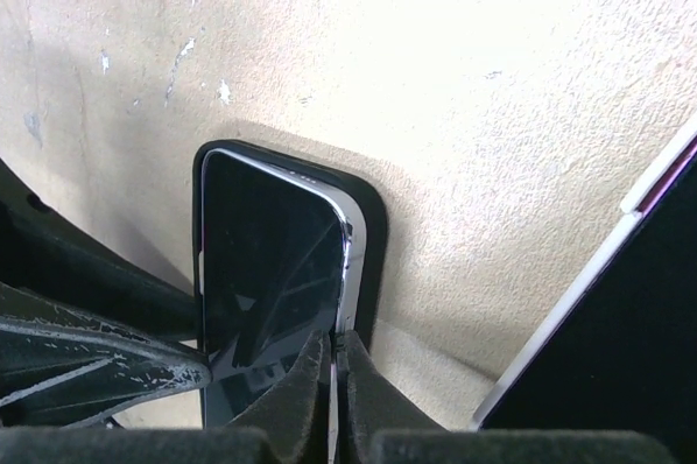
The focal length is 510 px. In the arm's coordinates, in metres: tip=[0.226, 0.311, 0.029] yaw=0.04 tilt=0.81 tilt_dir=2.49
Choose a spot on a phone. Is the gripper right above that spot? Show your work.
Phone: at (287, 271)
Going straight down, the gripper lands at: (371, 317)
Error right in the picture ≈ -0.021 m
Error up in the picture ≈ 0.016 m
Picture right, in the arm's axes = (cos(yaw), sin(yaw)) = (cos(0.04), sin(0.04)) = (0.999, 0.040)
Picture up, in the arm's axes = (-sin(yaw), cos(yaw)) = (-0.040, 0.999)
Move = error right × picture right + error up × picture up = -0.021 × (0.999, 0.040) + 0.016 × (-0.040, 0.999) = (-0.022, 0.015) m
Target = tip + move = (0.226, 0.311) + (-0.022, 0.015) = (0.204, 0.326) m
Length of the move = √((-0.022)² + 0.015²) = 0.027 m
Lined up (within 0.02 m)? 0.027 ≥ 0.02, so no
